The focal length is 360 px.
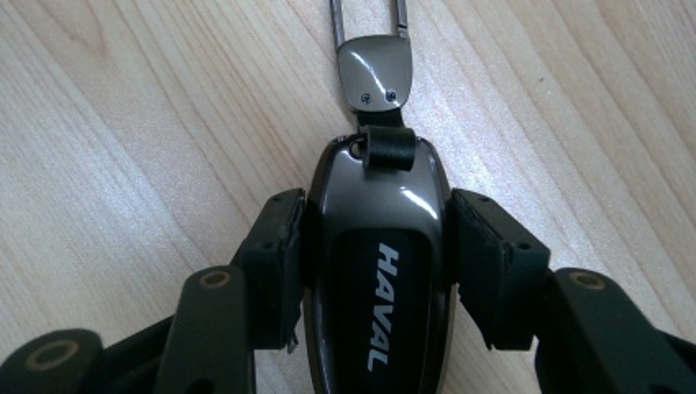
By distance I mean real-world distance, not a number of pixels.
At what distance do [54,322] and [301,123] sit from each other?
0.101 metres

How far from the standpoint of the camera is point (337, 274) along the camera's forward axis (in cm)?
7.9

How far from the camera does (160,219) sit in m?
0.110

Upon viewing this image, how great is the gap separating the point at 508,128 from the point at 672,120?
0.049 metres

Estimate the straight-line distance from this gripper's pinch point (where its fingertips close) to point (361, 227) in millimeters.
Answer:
35

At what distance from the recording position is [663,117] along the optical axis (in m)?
0.106

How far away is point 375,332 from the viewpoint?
0.080 m

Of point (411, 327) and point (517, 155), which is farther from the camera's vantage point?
point (517, 155)

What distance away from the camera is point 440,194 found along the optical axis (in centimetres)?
8.0

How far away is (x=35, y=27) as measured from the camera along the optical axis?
0.107 metres

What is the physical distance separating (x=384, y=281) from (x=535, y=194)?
0.199ft

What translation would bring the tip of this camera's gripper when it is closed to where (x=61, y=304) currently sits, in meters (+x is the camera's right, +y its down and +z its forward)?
(-0.100, 0.028, 0.001)

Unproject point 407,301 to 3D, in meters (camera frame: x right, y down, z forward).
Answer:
(0.013, 0.023, 0.079)

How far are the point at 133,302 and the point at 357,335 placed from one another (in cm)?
7.7

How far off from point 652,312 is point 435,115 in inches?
3.59

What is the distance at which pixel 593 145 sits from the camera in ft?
0.350

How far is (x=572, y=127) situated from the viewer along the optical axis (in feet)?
0.350

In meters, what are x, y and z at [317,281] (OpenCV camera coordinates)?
(-0.007, 0.019, 0.080)

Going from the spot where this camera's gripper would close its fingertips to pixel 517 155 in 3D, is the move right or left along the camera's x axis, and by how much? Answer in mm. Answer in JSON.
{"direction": "right", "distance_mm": 43}

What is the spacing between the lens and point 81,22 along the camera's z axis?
107mm

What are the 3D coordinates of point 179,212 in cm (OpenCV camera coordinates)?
(-5.2, 0.5, 11.0)

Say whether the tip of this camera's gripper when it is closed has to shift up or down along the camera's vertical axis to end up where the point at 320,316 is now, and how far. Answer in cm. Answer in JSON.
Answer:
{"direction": "down", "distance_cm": 2.0}

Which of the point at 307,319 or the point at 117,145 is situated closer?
the point at 307,319

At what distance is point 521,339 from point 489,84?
0.072 m
